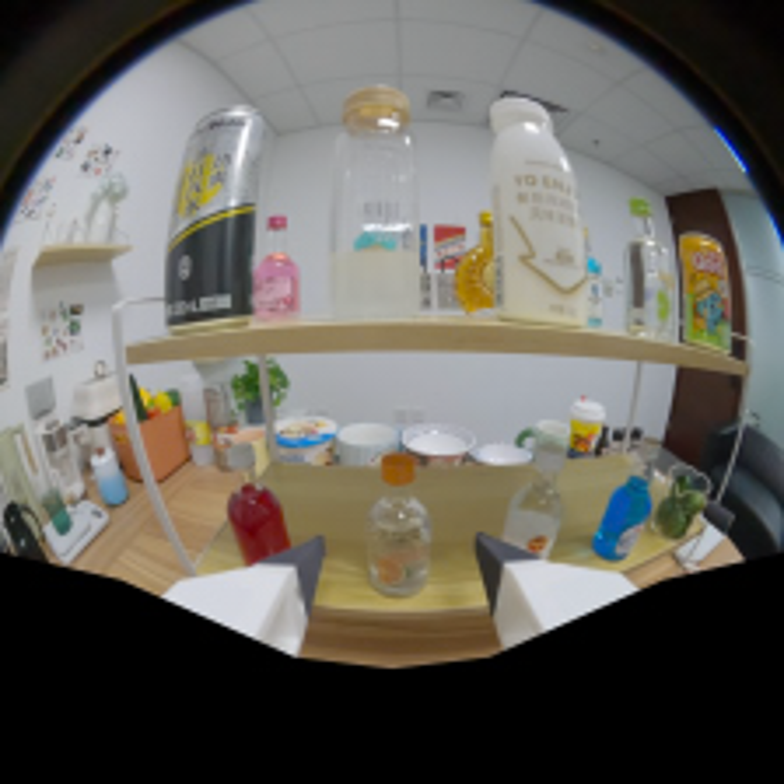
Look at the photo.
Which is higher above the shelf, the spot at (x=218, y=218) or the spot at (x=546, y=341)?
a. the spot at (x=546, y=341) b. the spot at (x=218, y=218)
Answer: b
